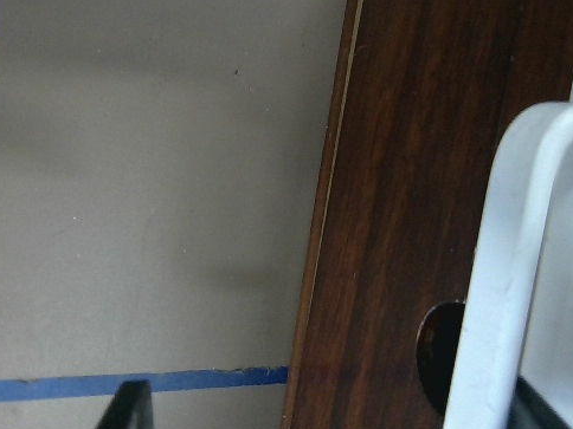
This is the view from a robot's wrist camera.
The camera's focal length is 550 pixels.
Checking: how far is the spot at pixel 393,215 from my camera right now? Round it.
9 inches

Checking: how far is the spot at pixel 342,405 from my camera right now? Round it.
10 inches

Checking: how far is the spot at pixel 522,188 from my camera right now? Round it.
5 inches

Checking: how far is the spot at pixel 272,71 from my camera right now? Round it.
10 inches

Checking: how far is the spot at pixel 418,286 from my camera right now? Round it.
8 inches

